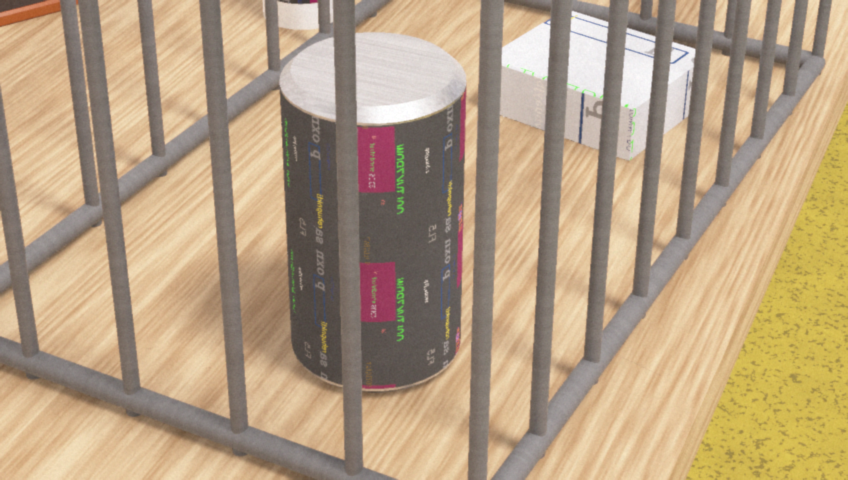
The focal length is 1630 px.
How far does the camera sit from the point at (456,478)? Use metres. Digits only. 0.576
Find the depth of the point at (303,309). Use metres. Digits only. 0.607
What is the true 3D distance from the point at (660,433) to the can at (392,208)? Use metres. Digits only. 0.130
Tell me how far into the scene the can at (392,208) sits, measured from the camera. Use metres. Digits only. 0.569
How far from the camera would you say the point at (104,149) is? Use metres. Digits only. 0.542
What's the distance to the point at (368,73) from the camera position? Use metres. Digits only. 0.571
